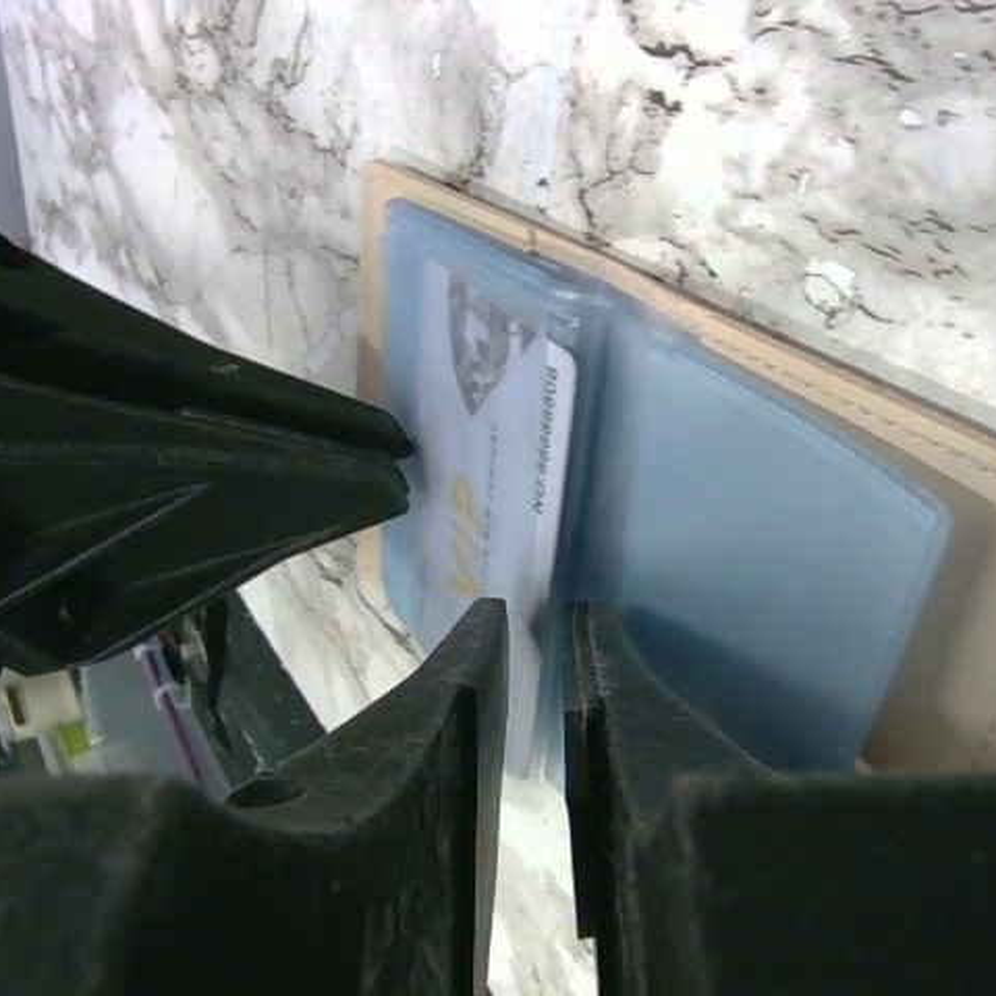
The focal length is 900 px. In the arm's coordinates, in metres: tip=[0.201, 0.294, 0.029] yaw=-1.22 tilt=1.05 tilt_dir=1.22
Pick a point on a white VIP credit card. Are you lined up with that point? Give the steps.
White VIP credit card: at (496, 374)
Where the gripper would land if it went straight down: (621, 589)
Error right in the picture ~ -0.018 m
Error up in the picture ~ 0.038 m
Picture right, in the arm's axes = (cos(yaw), sin(yaw)) = (cos(-1.22), sin(-1.22)) = (0.344, -0.939)
Picture up, in the arm's axes = (-sin(yaw), cos(yaw)) = (0.939, 0.344)
Move = error right * picture right + error up * picture up = -0.018 * (0.344, -0.939) + 0.038 * (0.939, 0.344) = (0.029, 0.030) m
New position = tip + move = (0.201, 0.294) + (0.029, 0.030) = (0.230, 0.324) m
Length of the move = sqrt(0.029**2 + 0.030**2) = 0.042 m
Lined up (within 0.02 m)? 0.042 >= 0.02, so no
